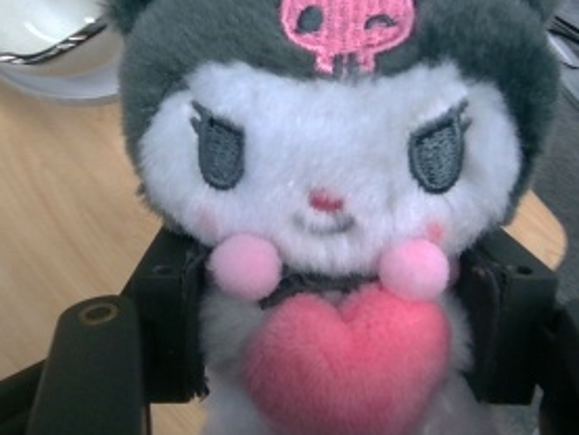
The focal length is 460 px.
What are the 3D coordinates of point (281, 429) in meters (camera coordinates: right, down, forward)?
(-0.001, 0.033, 0.071)

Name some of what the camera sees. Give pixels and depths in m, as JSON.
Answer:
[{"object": "small plush toy", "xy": [331, 195], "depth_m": 0.070}]

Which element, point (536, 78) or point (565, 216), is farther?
point (565, 216)

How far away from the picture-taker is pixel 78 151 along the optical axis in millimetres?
311

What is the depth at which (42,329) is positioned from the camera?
0.30m

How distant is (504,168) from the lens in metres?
0.07

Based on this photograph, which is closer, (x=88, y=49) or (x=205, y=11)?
(x=205, y=11)

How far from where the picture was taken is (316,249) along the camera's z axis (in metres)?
0.07

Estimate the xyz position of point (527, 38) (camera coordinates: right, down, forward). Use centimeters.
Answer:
(3.5, -2.6, 6.6)

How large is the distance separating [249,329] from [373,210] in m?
0.03

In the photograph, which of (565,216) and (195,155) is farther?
(565,216)

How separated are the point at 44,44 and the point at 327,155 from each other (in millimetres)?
304

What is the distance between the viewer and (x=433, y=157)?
6.9cm

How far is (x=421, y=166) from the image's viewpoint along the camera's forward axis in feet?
0.23

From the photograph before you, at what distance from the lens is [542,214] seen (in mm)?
377

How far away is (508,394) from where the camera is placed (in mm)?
76

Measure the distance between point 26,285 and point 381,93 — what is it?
305mm

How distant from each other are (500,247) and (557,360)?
2.0cm
